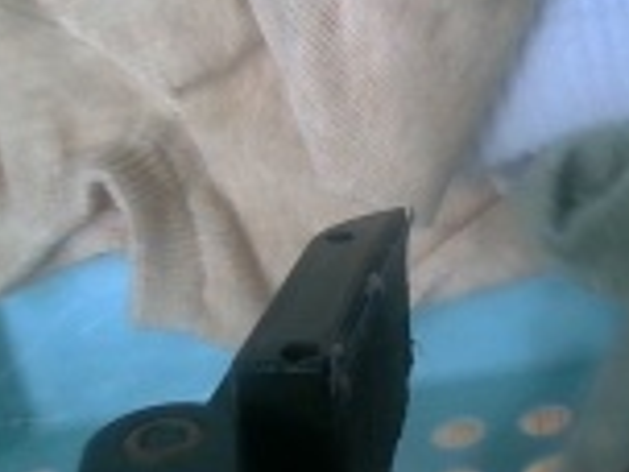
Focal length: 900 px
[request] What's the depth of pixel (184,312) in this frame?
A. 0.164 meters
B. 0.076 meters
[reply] A.
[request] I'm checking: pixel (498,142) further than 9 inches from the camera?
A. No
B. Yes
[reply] A.
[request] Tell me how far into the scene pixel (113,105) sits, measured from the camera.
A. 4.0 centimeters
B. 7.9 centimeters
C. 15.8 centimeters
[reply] C.
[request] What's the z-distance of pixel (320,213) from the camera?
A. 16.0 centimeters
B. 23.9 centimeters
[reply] A.
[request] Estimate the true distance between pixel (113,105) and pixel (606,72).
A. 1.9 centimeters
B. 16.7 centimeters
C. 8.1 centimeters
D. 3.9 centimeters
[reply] C.
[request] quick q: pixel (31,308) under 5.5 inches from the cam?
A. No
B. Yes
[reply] A.
